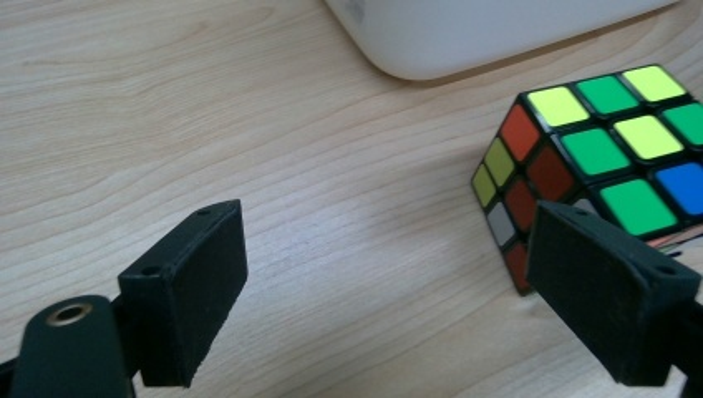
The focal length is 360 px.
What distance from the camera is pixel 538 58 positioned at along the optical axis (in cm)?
21.1

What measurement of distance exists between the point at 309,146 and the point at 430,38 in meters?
0.073

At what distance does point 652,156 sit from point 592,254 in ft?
0.188

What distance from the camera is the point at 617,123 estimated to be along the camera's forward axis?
0.363 ft

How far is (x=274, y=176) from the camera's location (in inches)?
6.48

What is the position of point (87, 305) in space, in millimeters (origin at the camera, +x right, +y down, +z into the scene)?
(-46, 18, 62)

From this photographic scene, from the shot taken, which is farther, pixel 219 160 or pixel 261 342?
pixel 219 160

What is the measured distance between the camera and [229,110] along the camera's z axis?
0.184m

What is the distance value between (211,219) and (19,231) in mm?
124

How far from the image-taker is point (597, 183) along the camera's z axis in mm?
101

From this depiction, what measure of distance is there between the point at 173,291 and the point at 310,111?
0.136m

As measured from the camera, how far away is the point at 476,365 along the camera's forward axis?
0.416ft

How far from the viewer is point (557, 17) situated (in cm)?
17.7

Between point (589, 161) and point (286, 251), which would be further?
point (286, 251)

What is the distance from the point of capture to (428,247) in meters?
0.149

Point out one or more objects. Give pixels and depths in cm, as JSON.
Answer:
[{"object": "cube", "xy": [599, 158], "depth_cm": 10.4}]

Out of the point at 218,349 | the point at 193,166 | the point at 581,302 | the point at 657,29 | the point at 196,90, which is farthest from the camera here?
the point at 657,29

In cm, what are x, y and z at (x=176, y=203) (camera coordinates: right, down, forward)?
(-7.6, 0.2, 15.6)
